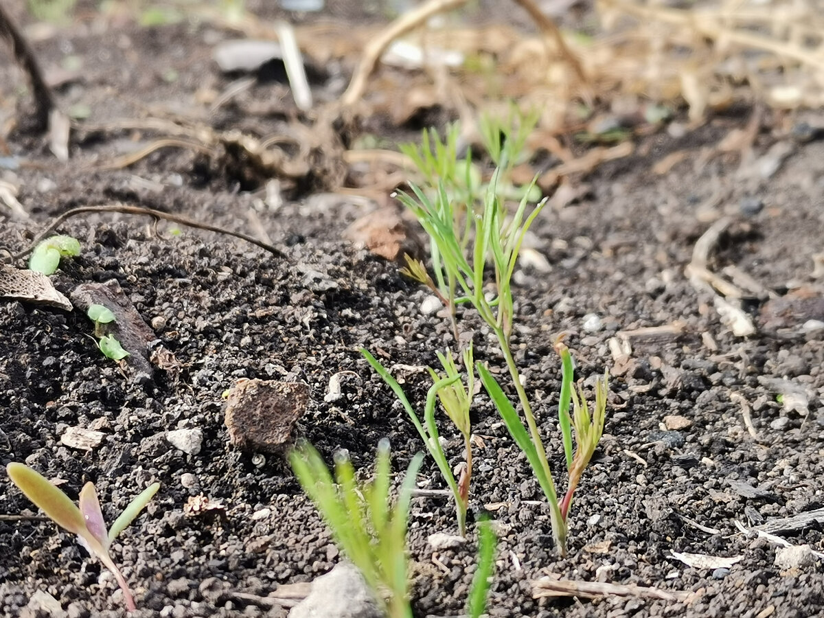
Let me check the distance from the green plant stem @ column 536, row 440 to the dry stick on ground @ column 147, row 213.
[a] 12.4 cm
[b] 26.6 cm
[a]

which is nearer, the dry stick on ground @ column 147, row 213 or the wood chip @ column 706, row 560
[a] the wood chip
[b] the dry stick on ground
[a]

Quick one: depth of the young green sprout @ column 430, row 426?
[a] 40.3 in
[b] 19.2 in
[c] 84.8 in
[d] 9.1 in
[d]

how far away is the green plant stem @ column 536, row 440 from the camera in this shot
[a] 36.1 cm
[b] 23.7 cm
[b]

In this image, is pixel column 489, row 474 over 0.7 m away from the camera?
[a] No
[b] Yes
[a]

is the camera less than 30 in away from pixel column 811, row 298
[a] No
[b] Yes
[b]

